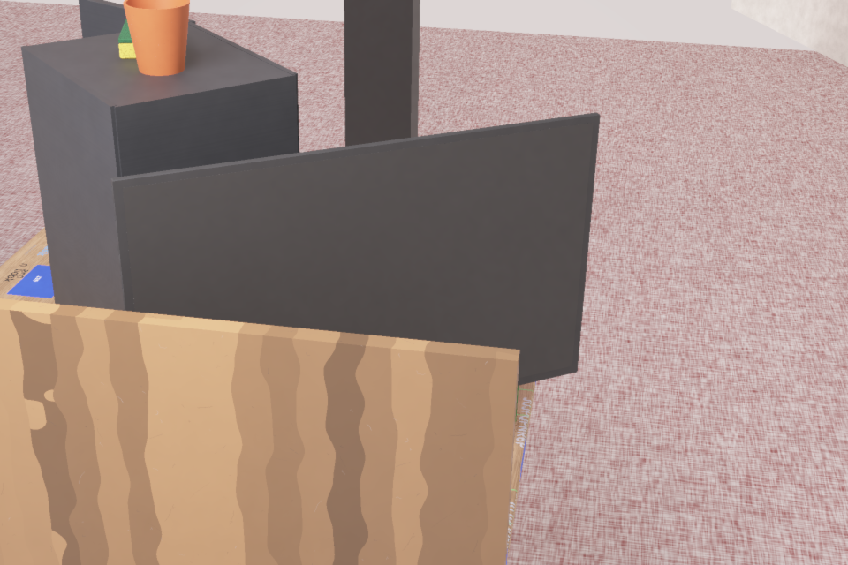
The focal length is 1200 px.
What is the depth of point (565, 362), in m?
1.507
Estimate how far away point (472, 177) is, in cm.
133.2
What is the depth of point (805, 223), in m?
3.946
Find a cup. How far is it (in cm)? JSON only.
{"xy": [158, 34], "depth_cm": 135.7}
